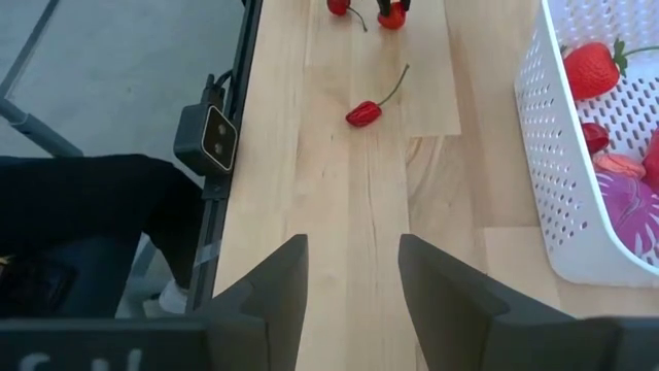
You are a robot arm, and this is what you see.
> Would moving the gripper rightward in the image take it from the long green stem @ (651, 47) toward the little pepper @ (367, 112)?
no
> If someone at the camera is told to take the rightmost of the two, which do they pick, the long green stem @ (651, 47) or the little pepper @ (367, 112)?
the long green stem
